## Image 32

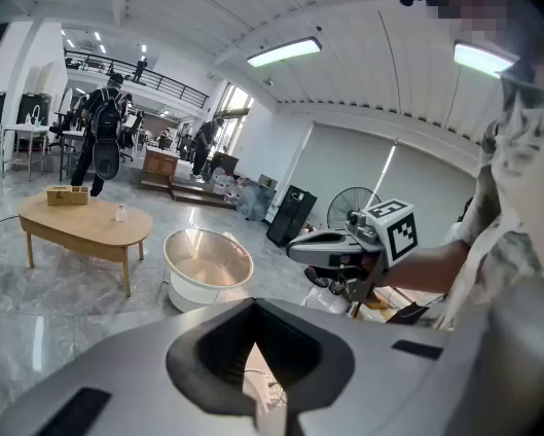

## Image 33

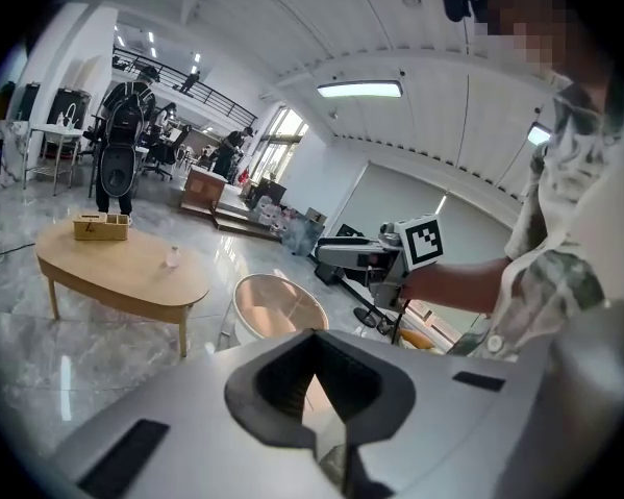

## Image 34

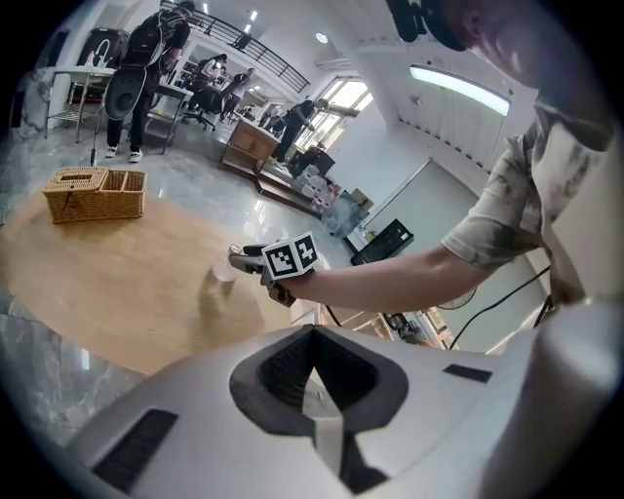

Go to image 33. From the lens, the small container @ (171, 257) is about 63 cm away.
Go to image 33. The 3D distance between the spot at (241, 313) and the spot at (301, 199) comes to 351 cm.
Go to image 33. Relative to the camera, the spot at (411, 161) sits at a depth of 245 cm.
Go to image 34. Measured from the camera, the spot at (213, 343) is 25 cm away.
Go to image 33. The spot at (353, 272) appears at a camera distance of 28 cm.
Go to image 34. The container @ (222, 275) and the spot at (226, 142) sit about 253 cm from each other.
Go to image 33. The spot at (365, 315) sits 230 cm from the camera.
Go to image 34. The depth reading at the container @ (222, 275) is 37 cm.
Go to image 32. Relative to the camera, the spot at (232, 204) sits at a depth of 353 cm.
